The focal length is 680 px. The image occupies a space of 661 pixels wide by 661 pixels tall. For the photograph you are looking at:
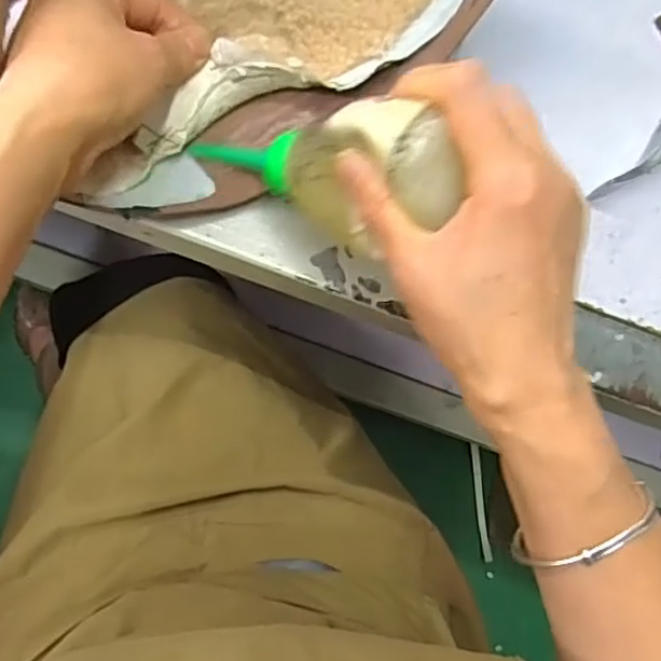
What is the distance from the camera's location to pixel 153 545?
1.499 ft

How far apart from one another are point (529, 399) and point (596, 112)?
0.220m

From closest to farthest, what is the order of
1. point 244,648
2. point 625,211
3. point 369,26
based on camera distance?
point 244,648 → point 369,26 → point 625,211

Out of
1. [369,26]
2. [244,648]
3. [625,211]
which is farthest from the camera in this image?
[625,211]

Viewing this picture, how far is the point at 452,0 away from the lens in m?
0.324

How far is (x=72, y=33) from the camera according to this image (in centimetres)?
26.1

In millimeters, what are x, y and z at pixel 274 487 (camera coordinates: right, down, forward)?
(-43, 117, 478)

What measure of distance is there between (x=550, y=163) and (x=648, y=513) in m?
0.148

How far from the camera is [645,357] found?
388 mm

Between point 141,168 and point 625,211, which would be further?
point 625,211

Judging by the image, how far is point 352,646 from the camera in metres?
0.255

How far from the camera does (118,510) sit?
0.465 m

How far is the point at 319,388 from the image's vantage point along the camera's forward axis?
55.4 cm

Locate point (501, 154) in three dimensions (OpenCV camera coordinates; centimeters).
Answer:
(5.8, -5.8, 25.1)

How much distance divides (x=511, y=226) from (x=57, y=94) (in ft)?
0.552

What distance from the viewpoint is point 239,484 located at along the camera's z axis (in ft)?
1.576

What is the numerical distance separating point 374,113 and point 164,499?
31.7 cm

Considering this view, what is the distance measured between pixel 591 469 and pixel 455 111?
0.473ft

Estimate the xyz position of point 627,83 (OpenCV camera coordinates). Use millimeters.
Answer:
(161, -132, 409)

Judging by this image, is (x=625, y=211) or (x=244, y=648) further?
(x=625, y=211)

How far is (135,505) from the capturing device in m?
0.467

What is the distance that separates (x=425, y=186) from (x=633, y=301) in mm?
183

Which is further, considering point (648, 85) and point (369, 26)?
point (648, 85)
